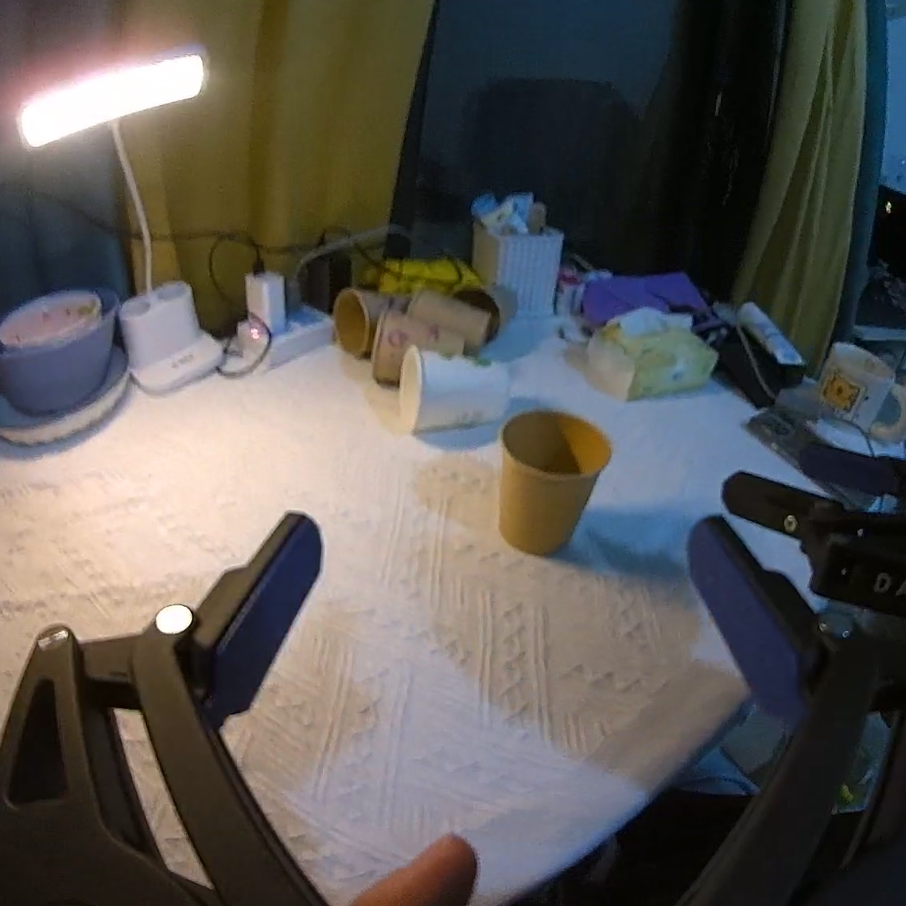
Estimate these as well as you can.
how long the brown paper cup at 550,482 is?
3.8 inches

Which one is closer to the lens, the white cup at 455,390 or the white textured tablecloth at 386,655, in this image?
The white textured tablecloth

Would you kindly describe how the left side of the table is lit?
It is lit by a bright, warm glow from a lamp that is switched on.

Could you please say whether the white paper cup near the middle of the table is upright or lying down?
The white paper cup is lying on its side.

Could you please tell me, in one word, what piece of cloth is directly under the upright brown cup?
Tablecloth

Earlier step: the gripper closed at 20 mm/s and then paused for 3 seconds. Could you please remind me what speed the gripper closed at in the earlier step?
20 mm/s

